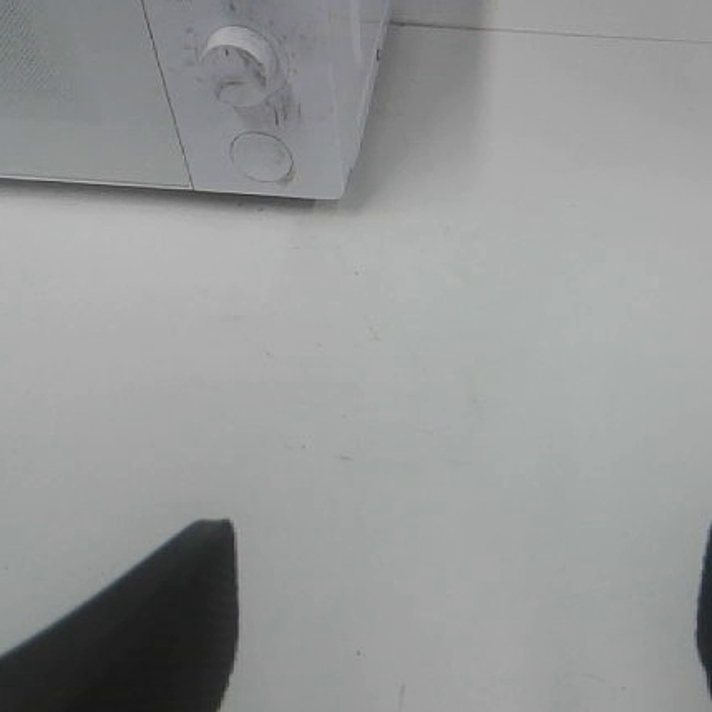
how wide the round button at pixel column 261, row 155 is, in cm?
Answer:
3.6 cm
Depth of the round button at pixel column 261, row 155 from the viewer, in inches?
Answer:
19.4 in
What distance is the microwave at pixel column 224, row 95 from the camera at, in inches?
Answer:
17.5 in
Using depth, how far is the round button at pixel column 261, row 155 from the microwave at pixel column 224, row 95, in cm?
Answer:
5.3 cm
